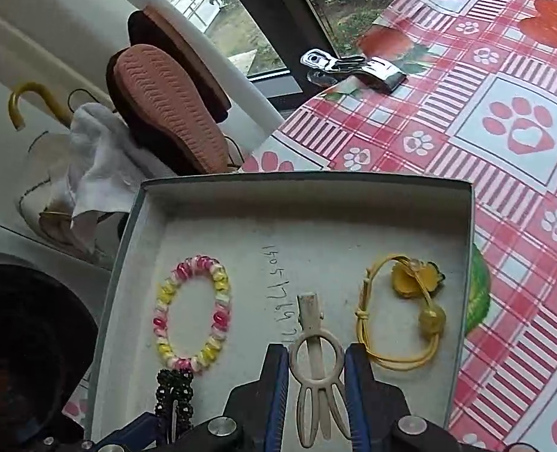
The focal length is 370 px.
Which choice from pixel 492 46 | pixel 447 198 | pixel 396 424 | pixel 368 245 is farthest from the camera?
pixel 492 46

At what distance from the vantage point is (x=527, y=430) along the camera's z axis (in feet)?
0.412

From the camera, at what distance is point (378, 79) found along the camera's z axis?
0.247 m

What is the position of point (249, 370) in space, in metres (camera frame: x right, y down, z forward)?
(-0.018, 0.082, 0.199)

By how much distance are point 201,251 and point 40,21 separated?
58.5cm

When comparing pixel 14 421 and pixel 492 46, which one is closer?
pixel 492 46

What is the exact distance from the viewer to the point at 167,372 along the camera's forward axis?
202 millimetres

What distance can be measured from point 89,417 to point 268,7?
2.213 ft

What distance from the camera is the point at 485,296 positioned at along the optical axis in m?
0.162

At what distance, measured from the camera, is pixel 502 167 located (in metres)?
0.183

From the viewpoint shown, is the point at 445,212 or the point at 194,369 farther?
the point at 194,369

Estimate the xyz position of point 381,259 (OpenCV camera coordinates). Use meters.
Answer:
(0.054, 0.017, 0.188)

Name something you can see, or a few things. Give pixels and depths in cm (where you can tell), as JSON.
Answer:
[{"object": "spiral tie", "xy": [193, 316]}, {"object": "metal clamp", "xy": [359, 67], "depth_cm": 26.1}, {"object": "cream hair clip", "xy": [317, 363], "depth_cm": 12.3}]

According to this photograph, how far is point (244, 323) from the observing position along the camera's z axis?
21.2 cm

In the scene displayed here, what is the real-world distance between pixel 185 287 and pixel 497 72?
263 mm

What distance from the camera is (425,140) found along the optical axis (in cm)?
21.4

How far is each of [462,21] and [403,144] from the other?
0.456ft

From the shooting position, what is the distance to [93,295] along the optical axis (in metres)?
0.761
